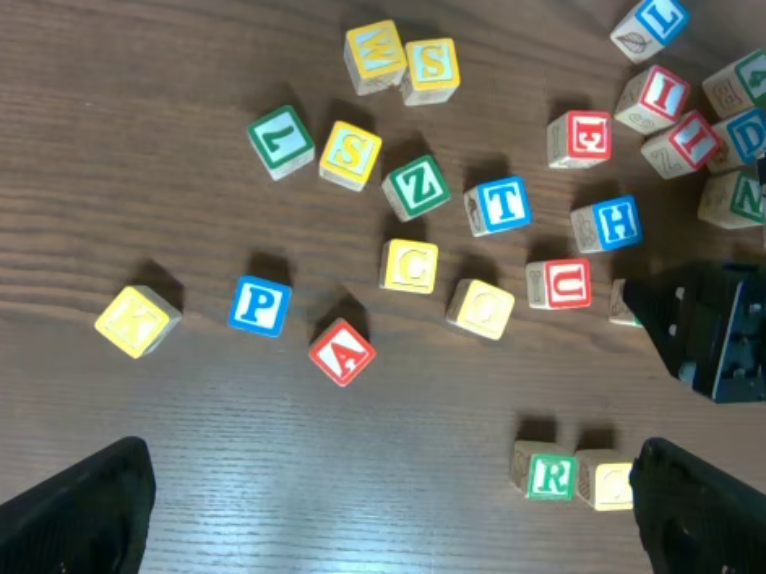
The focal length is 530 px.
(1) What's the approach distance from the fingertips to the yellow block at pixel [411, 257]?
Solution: 8.8 inches
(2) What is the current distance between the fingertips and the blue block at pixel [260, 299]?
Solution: 8.9 inches
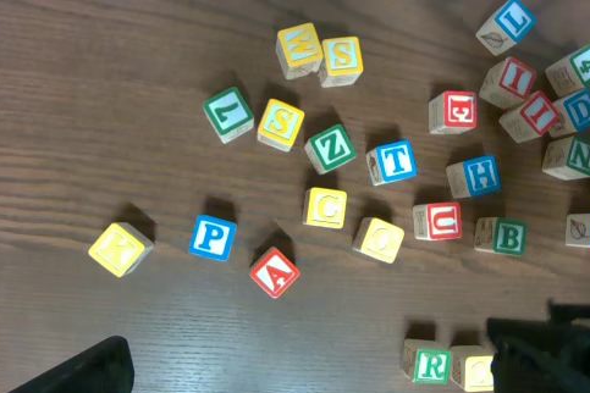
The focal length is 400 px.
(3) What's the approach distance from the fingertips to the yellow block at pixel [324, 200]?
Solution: 8.8 inches
